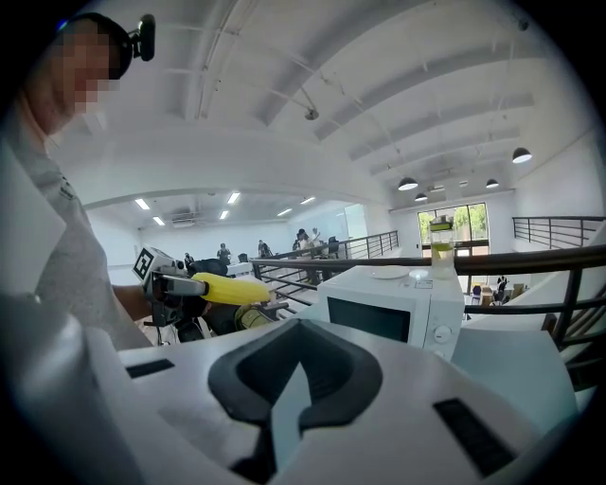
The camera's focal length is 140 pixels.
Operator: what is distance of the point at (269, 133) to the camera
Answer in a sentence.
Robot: The point at (269, 133) sits 2.29 m from the camera.
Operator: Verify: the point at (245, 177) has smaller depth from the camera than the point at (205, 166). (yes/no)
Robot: No.
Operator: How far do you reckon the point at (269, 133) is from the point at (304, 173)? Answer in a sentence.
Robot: Measured in 3D, the distance from the point at (269, 133) to the point at (304, 173) is 1.09 m.
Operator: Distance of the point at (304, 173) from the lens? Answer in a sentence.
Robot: The distance from the camera to the point at (304, 173) is 2.89 m.
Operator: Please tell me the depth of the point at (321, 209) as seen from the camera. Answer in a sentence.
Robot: The depth of the point at (321, 209) is 5.85 m.
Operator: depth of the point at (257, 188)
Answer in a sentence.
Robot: Looking through the camera, the point at (257, 188) is about 2.23 m away.
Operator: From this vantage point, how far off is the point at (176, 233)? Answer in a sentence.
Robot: Relative to the camera, the point at (176, 233) sits at a depth of 4.98 m.
